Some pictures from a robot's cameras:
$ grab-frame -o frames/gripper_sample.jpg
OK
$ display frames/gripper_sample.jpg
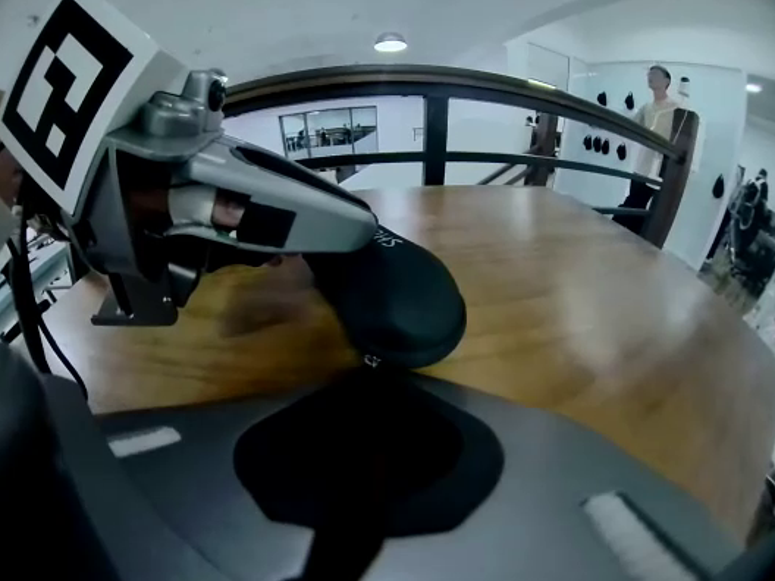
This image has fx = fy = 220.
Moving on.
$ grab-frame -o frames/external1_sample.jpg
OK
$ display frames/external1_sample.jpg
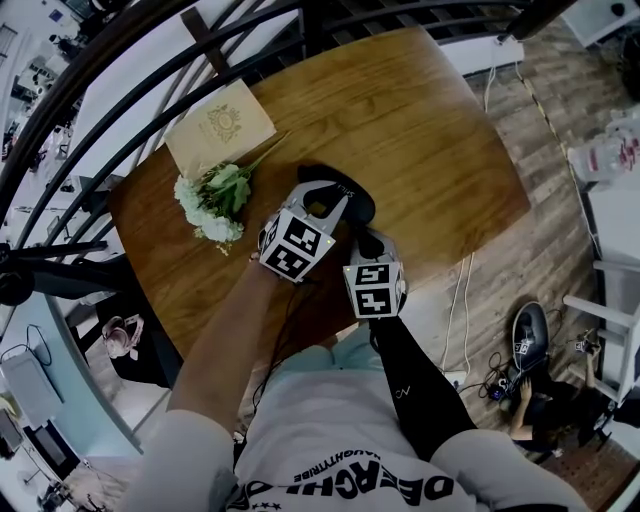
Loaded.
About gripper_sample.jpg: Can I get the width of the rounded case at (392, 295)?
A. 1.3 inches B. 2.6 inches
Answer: B.
